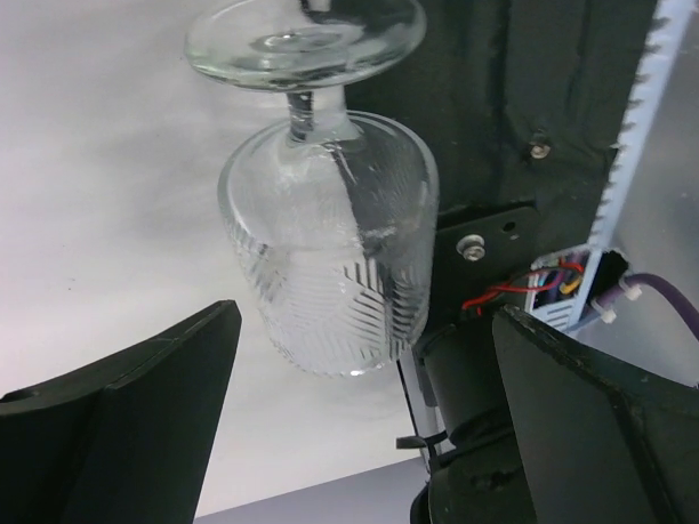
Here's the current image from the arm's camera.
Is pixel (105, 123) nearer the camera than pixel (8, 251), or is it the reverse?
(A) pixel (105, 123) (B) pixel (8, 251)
(A) pixel (105, 123)
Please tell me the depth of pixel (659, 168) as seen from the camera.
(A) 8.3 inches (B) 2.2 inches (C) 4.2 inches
(A) 8.3 inches
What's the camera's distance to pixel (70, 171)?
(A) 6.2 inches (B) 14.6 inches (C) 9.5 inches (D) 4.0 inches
(A) 6.2 inches
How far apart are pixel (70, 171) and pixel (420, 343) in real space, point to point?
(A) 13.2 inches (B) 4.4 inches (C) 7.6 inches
(C) 7.6 inches
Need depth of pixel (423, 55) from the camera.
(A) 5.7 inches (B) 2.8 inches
(A) 5.7 inches
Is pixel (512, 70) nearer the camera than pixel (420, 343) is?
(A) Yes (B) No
(A) Yes
